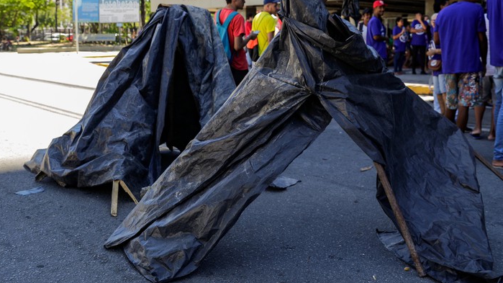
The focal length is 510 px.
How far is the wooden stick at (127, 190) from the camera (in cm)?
399.2
